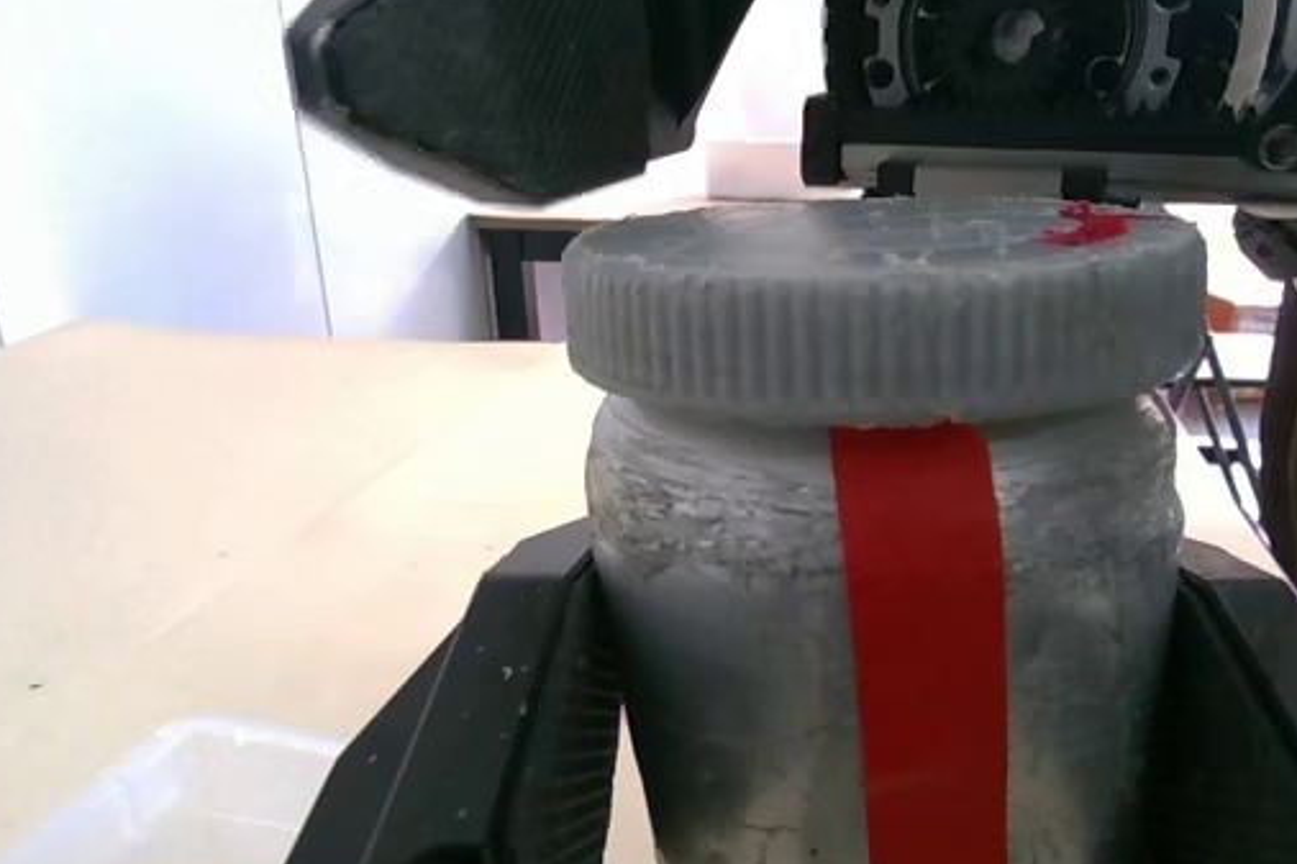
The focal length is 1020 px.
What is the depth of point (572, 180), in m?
0.105
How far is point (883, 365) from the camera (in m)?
0.062
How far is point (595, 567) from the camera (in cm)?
8.1
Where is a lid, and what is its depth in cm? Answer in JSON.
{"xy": [888, 308], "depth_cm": 6.1}
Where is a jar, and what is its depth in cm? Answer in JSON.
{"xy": [888, 714], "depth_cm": 6.8}
